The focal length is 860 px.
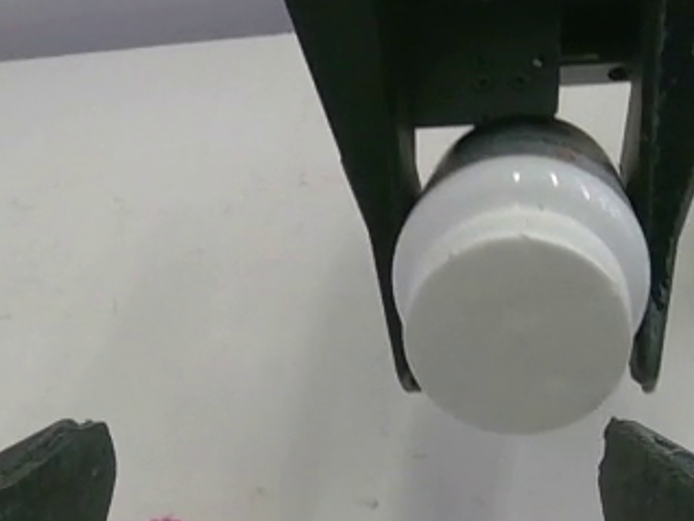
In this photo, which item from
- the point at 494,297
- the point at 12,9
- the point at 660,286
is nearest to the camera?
the point at 494,297

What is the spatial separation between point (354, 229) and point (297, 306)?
2.41 inches

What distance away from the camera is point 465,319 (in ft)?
0.476

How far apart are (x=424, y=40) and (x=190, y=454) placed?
0.236 metres

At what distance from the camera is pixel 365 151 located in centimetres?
19.3

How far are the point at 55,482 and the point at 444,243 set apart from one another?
73mm

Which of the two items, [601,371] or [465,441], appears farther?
[465,441]

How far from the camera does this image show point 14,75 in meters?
0.694

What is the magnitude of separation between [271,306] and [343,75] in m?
0.266

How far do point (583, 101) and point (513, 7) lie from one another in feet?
1.101

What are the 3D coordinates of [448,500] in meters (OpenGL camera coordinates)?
(0.041, -0.097, -0.339)

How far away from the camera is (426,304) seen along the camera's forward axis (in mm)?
146

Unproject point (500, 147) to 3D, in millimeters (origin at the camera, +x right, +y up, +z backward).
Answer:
(32, 23, -179)

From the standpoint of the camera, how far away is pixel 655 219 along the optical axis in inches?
7.32

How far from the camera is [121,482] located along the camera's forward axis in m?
0.377

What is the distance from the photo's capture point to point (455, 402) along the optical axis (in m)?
0.152

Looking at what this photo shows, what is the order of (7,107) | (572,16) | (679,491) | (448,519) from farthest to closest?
(7,107)
(448,519)
(572,16)
(679,491)

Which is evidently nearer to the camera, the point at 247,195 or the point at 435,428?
the point at 435,428

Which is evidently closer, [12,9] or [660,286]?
[660,286]

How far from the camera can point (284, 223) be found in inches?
19.35

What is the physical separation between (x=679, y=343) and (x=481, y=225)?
26.6 cm

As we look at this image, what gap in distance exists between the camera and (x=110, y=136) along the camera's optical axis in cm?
59.9

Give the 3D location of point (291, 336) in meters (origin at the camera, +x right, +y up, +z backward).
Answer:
(-0.028, -0.038, -0.424)
